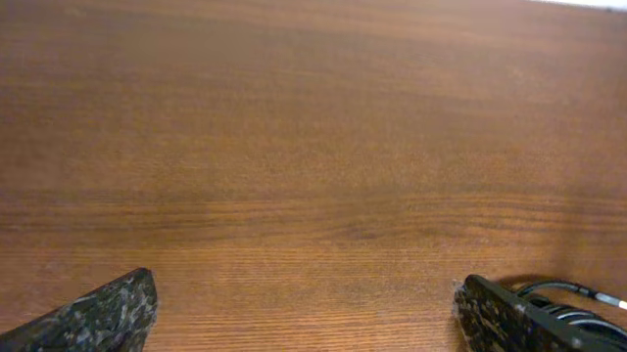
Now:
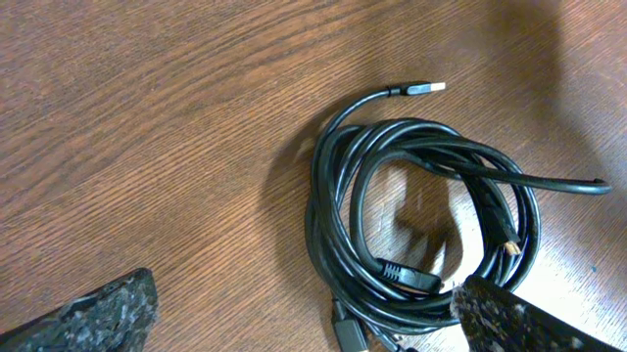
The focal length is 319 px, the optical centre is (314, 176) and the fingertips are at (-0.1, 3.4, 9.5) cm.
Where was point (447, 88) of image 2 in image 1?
out of view
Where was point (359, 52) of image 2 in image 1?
[554, 249]
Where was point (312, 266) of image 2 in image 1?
out of view
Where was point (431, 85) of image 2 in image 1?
[620, 301]
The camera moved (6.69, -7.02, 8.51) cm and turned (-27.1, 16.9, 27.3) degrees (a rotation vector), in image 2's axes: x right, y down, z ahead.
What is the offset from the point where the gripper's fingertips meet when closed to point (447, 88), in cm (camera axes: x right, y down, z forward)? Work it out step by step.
Same point in image 1: out of view, so can't triangulate
Depth by eye ≈ 22.3 cm
Right of the camera = (x − centre x) × depth ÷ focal length = (447 − 314) × 22.3 ÷ 319 = 9.3 cm
Down from the camera = (y − centre y) × depth ÷ focal length = (88 − 176) × 22.3 ÷ 319 = -6.2 cm
From the fingertips = (right, down, depth) − fingertips = (9.3, -6.2, 22.3) − (-0.1, 3.4, 9.5) = (9.4, -9.6, 12.8) cm
Between the fingers? no
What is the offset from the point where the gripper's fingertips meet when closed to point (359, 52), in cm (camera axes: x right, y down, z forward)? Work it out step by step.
Same point in image 1: (554, 249)
Lens distortion: small
Without the rotation = (554, 249) rotated by (27.1, -16.9, -27.3) degrees = (416, 11)
Disparity in x = 416 − 359 = 57 px
Pixels from centre = 416 − 314 = 102 px
Depth = (focal length × move right − pixels from centre × move ahead) ÷ disparity = (319 × 6.69 − 102 × 8.51) ÷ 57 = (2134.11 − 868.02) ÷ 57 = 1266.09 ÷ 57 = 22.2 cm
Right of the camera = (x − centre x) × depth ÷ focal length = (359 − 314) × 22.2 ÷ 319 = 3.1 cm
Down from the camera = (y − centre y) × depth ÷ focal length = (52 − 176) × 22.2 ÷ 319 = -8.6 cm
From the fingertips = (right, down, depth) − fingertips = (3.1, -8.6, 22.2) − (-0.1, 3.4, 9.5) = (3.2, -12.0, 12.7) cm
Between the fingers? no
